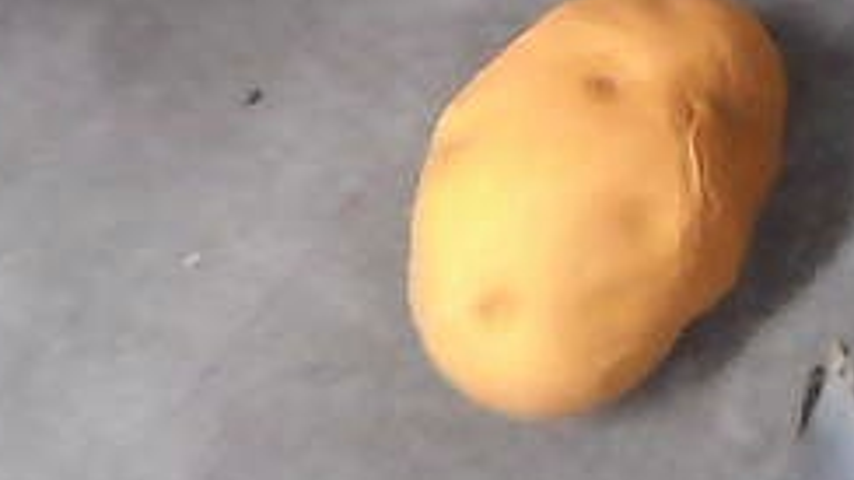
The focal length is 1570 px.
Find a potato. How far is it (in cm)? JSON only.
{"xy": [596, 176], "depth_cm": 29.6}
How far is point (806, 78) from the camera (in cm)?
34.4
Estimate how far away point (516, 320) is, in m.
0.302
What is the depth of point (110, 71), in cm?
43.4
